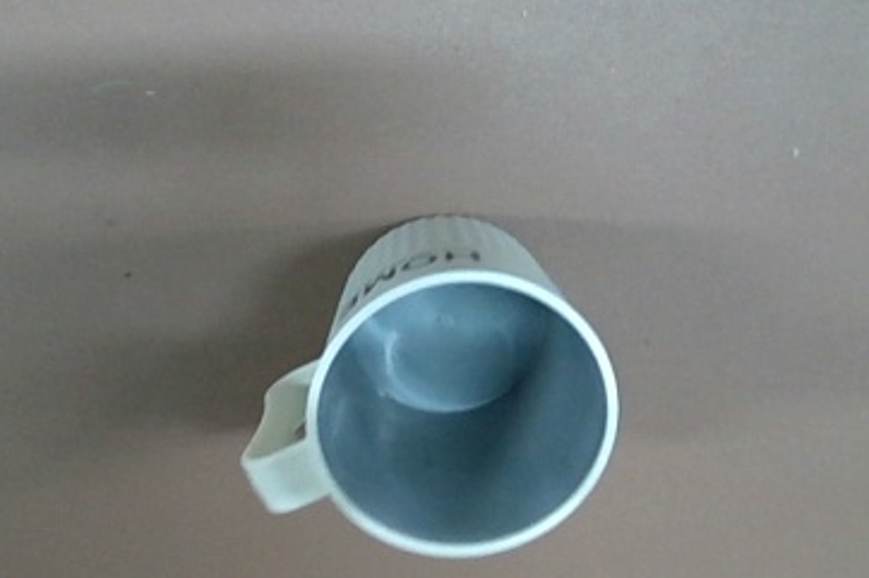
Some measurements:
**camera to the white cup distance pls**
Roughly 13.9 inches.

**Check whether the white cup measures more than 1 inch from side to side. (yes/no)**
Yes.

